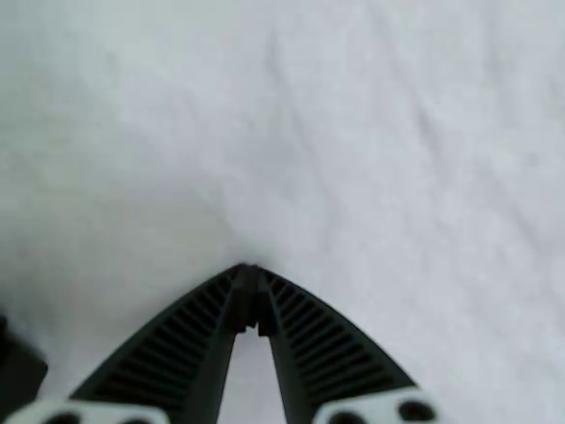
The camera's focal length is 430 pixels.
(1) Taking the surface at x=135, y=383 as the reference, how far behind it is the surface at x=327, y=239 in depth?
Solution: 1.5in
